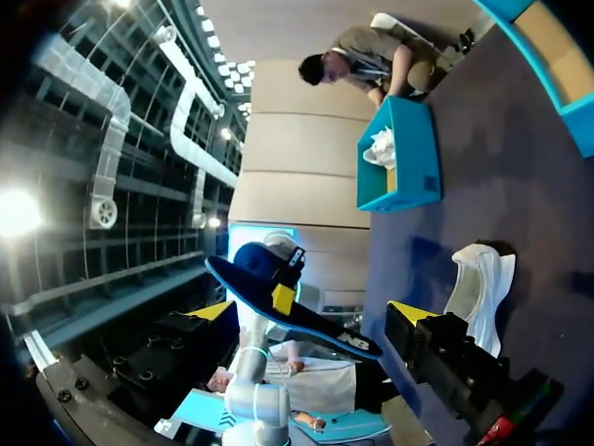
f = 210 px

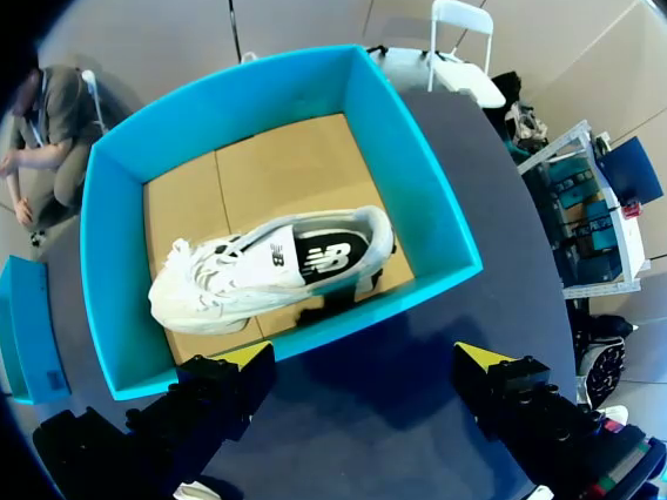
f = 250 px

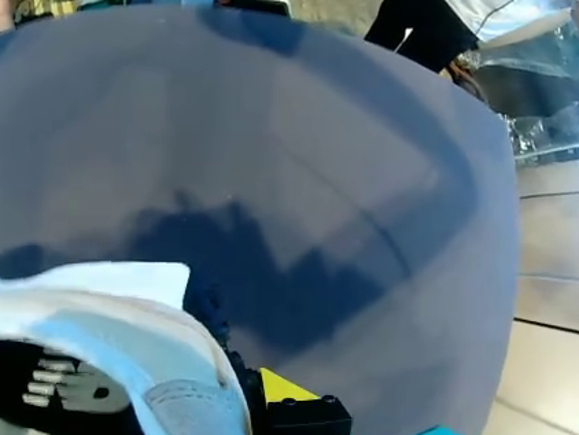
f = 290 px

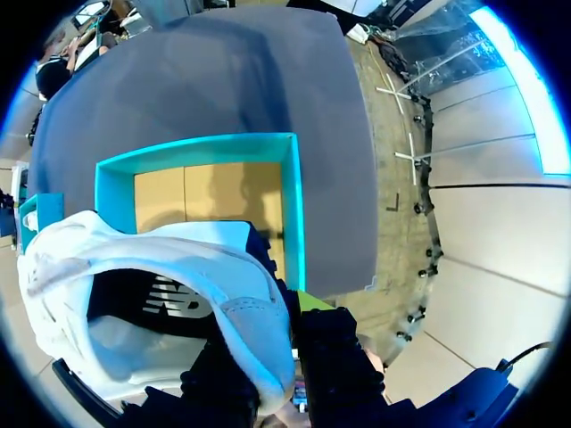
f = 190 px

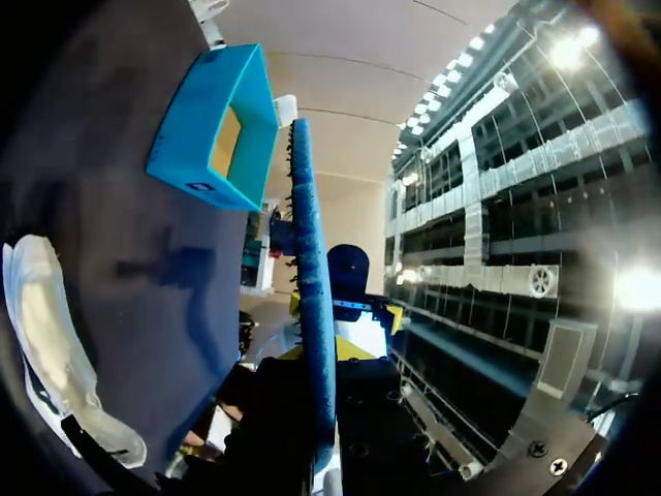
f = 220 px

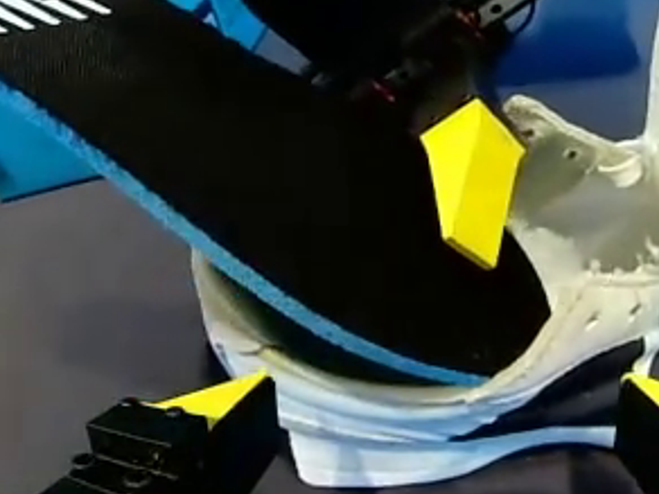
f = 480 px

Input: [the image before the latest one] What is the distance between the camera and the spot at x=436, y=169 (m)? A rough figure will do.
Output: 6.0
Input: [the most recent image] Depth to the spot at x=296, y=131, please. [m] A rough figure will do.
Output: 0.1
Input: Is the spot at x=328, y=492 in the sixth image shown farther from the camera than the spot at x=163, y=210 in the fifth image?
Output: No
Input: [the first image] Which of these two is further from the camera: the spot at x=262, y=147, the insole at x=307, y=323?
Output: spot at x=262, y=147
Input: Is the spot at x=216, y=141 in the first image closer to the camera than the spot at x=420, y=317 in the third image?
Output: No
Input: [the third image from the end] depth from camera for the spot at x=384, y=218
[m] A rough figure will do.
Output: 1.3
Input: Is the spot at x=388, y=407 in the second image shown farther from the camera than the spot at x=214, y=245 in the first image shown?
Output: No
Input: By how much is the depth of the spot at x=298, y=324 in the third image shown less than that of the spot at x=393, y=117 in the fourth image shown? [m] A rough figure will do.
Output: 1.0
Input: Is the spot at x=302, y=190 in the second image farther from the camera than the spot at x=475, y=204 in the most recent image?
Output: Yes
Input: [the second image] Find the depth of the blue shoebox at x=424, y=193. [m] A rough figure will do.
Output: 0.2
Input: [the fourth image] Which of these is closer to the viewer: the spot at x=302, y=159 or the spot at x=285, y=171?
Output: spot at x=285, y=171
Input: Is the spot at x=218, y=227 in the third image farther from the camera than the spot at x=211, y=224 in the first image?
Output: No
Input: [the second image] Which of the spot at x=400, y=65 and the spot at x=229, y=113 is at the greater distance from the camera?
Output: spot at x=400, y=65
